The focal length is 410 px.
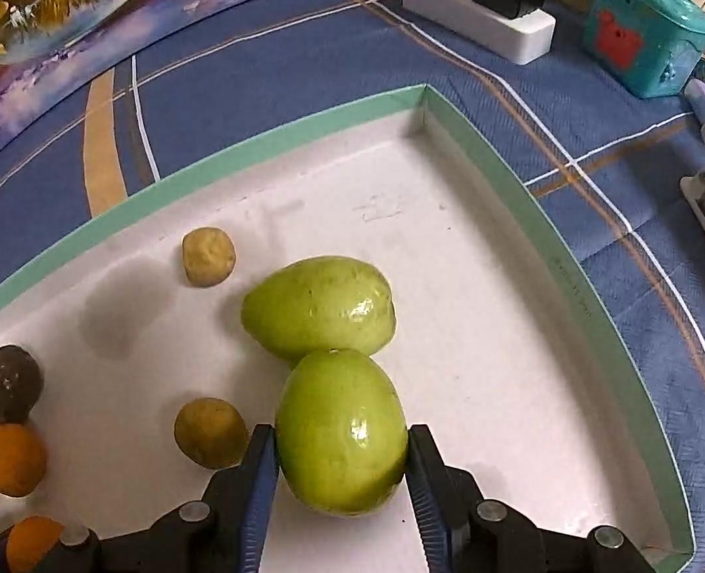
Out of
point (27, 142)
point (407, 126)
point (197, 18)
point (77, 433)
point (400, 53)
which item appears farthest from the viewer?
point (197, 18)

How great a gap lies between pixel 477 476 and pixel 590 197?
0.144 metres

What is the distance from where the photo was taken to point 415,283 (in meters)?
0.161

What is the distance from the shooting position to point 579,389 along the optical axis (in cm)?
13.6

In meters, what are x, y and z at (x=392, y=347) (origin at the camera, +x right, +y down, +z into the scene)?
(0.015, 0.023, 0.150)

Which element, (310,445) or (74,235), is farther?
(74,235)

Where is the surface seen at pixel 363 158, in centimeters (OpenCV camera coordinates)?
(0.6, -6.3, 19.1)

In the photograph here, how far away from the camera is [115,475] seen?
0.135 m

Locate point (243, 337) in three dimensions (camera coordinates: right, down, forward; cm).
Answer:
(-4.4, 2.0, 15.7)

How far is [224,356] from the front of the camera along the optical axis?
0.154 metres

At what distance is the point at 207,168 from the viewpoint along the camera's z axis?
0.167m

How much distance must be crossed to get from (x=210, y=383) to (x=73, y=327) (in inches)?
3.46

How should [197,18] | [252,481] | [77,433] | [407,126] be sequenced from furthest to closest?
[197,18]
[407,126]
[77,433]
[252,481]

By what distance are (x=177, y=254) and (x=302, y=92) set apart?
119 millimetres

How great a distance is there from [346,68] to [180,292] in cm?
16.7

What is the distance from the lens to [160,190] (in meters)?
0.165

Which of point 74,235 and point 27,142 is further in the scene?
point 27,142

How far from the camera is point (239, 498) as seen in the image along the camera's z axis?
7.5 cm

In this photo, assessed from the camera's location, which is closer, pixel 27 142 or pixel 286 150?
pixel 286 150

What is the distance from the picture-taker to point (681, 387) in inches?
5.17

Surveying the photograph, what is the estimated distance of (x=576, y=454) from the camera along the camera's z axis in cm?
12.6

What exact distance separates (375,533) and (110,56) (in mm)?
401

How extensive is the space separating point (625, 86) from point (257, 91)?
25.2 cm
